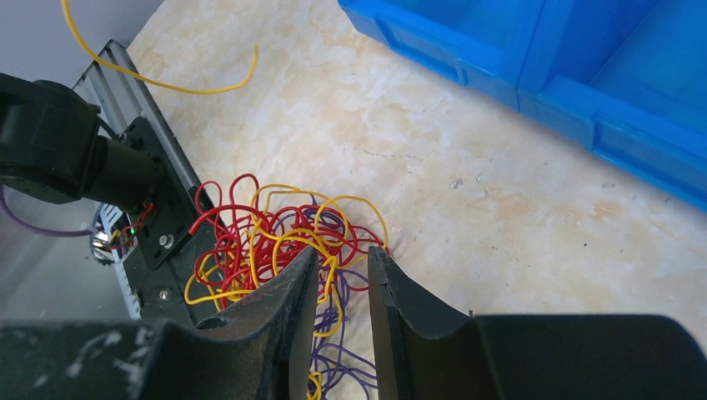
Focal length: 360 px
Measured from the camera, point column 290, row 152 is 32.1 cm away.
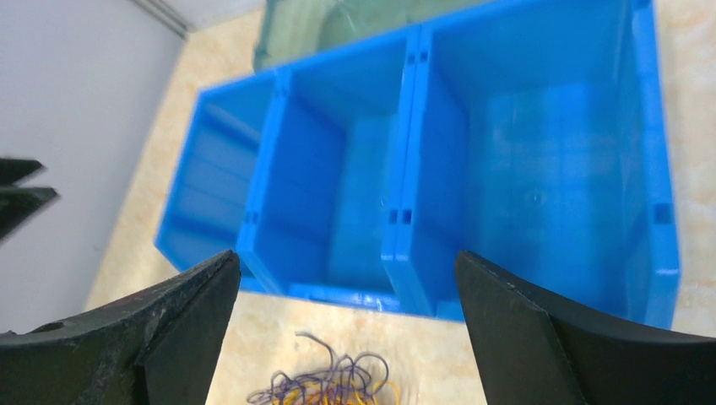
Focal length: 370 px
Measured from the camera, point column 160, row 125 is 73.2 cm away.
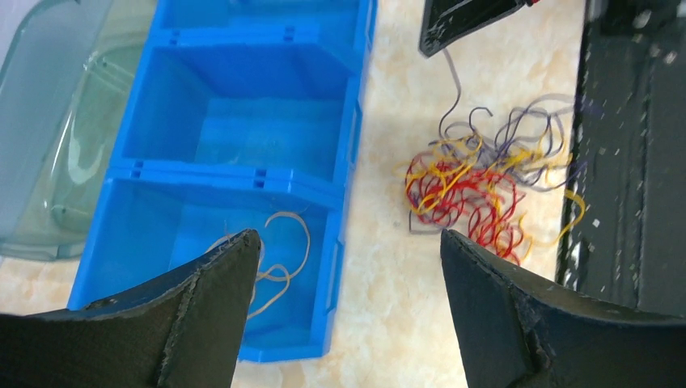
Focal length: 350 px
Measured from the camera, point column 52, row 158 is 51.4 cm away.
